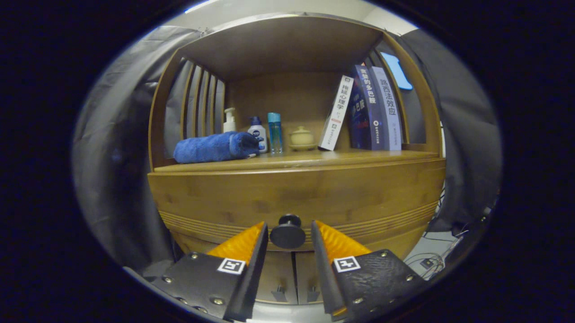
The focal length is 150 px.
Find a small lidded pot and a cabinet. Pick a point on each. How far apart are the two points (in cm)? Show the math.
Small lidded pot: pixel (302, 138), depth ≈ 40.9 cm
Cabinet: pixel (287, 269), depth ≈ 17.8 cm
Gap across the image ≈ 28.1 cm
Depth gap = 40.9 - 17.8 = 23.1 cm
Distance = √(gap across the image² + depth gap²) = √(28.1² + 23.1²) = 36.4 cm
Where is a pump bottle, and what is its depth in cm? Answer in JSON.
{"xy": [229, 120], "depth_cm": 44.4}
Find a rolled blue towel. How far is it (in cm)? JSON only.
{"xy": [214, 147], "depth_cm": 24.0}
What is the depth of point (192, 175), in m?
0.174
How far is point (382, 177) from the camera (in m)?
0.157
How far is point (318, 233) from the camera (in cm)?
11.7
